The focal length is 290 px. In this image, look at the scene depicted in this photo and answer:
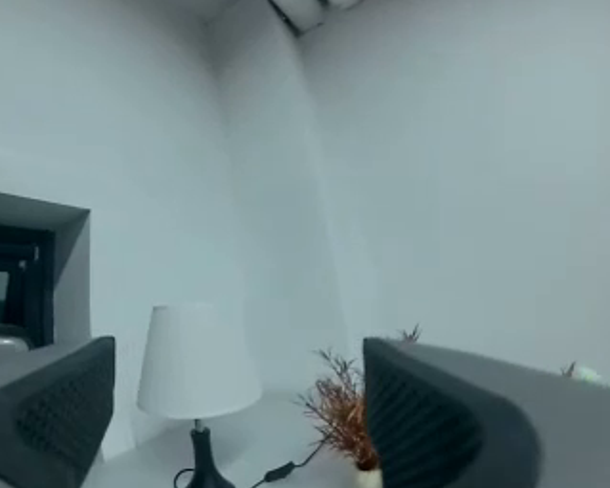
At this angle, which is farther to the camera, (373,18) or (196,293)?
(373,18)

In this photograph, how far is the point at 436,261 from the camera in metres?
1.023

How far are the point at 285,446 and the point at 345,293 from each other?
478 mm

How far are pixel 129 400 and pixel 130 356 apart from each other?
108 millimetres

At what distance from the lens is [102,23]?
64.6 cm

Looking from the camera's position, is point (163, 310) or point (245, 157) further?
point (245, 157)

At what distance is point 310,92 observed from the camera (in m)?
1.190

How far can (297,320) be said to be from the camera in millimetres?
979

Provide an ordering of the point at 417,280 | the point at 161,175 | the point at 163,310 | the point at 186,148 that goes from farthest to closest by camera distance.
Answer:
the point at 417,280 → the point at 186,148 → the point at 161,175 → the point at 163,310

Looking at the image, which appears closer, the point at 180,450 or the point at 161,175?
the point at 180,450

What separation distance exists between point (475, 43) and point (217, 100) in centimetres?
111.4

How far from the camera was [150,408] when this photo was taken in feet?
1.200

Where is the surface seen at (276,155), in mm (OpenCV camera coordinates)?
(-101, -330, 1049)

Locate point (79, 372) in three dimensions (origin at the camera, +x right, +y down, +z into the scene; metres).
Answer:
(-0.057, 0.037, 0.059)

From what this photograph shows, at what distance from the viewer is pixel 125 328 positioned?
608 mm

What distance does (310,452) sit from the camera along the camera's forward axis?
575mm

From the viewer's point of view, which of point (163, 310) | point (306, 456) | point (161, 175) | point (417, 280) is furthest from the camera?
point (417, 280)

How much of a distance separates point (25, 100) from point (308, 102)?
1.010 m

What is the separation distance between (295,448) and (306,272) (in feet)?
1.717

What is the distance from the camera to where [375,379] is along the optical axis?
89 millimetres

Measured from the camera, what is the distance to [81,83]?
57.2 centimetres

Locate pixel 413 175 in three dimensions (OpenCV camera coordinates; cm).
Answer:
(40.7, -24.3, 105.0)

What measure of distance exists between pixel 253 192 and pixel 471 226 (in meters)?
0.791
